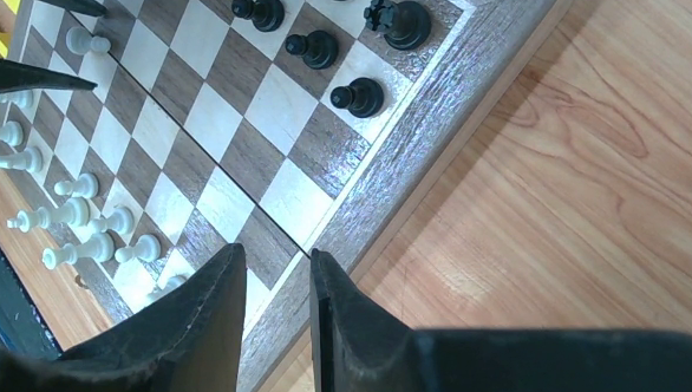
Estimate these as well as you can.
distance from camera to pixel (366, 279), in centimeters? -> Approximately 24.4 cm.
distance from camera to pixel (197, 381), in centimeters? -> Approximately 8.3 cm.
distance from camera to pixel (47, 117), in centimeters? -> Approximately 31.8 cm.
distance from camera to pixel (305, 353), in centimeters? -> Approximately 26.7 cm.
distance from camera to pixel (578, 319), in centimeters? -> Approximately 20.2 cm.
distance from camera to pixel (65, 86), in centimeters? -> Approximately 25.2 cm.
